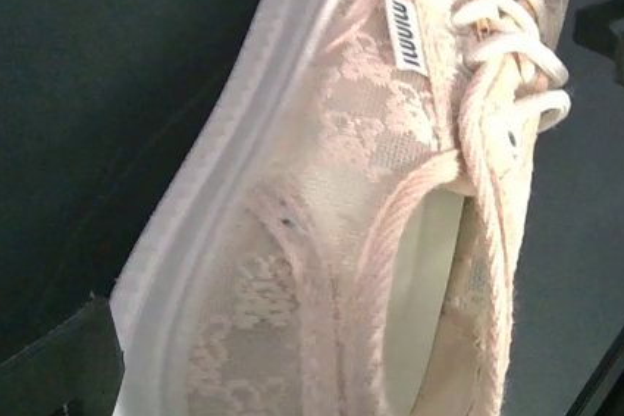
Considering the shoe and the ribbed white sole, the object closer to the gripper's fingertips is the shoe.
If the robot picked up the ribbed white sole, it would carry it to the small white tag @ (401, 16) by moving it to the right in the frame.
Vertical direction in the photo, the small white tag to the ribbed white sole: down.
